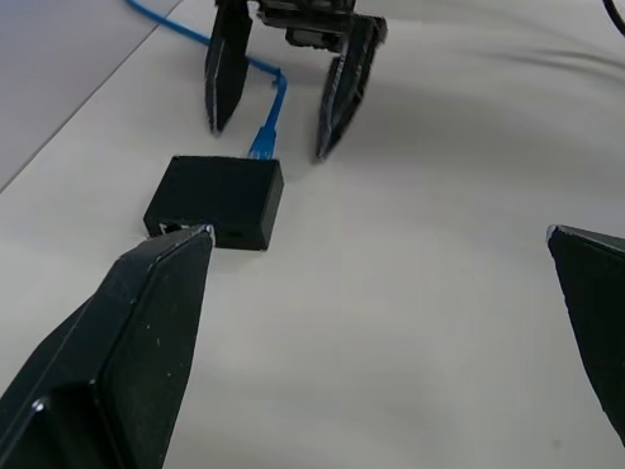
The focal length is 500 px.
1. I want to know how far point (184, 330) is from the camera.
8.5 centimetres.
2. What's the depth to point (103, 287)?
7.2 centimetres or so.
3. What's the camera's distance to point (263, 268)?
The depth is 22.8 centimetres.
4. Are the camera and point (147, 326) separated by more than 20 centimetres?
No
